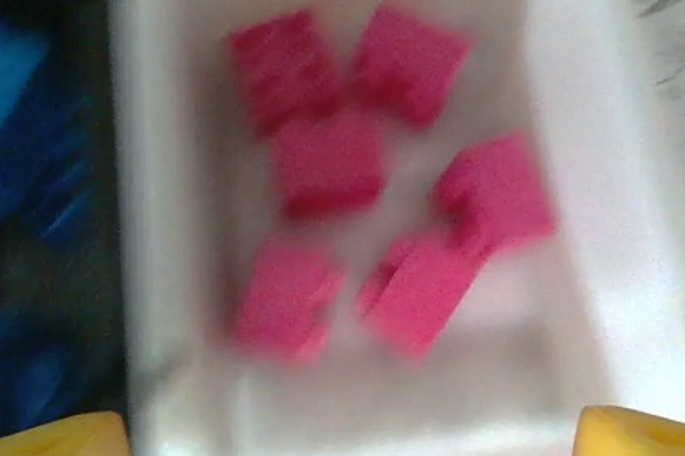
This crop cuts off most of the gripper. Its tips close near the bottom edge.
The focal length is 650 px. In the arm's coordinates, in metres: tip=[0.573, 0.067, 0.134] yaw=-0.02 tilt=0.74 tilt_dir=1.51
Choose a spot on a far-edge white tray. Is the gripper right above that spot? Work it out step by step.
Far-edge white tray: pixel (603, 214)
Spot straight below the gripper: (337, 418)
Gap right in the image ≈ 0.066 m
Gap up in the image ≈ 0.047 m
Image right, in the arm's axes = (cos(yaw), sin(yaw)) = (cos(-0.02), sin(-0.02)) = (1.000, -0.020)
Image up, in the arm's axes = (-sin(yaw), cos(yaw)) = (0.020, 1.000)
Move = gap right * image right + gap up * image up = 0.066 * (1.000, -0.020) + 0.047 * (0.020, 1.000) = (0.067, 0.046) m
Goal = tip + move = (0.573, 0.067) + (0.067, 0.046) = (0.640, 0.113) m
Distance to move = sqrt(0.067^2 + 0.046^2) = 0.081 m
Lined up (within 0.02 m)? 0.081 >= 0.02, so no
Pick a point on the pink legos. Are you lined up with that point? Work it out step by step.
Pink legos: pixel (331, 157)
Spot straight below the gripper: (337, 418)
Gap right in the image ≈ 0.000 m
Gap up in the image ≈ 0.073 m
Image right, in the arm's axes = (cos(yaw), sin(yaw)) = (cos(-0.02), sin(-0.02)) = (1.000, -0.020)
Image up, in the arm's axes = (-sin(yaw), cos(yaw)) = (0.020, 1.000)
Move = gap right * image right + gap up * image up = 0.000 * (1.000, -0.020) + 0.073 * (0.020, 1.000) = (0.001, 0.073) m
Goal = tip + move = (0.573, 0.067) + (0.001, 0.073) = (0.574, 0.140) m
Distance to move = sqrt(0.001^2 + 0.073^2) = 0.073 m
Lined up (within 0.02 m)? 0.073 >= 0.02, so no
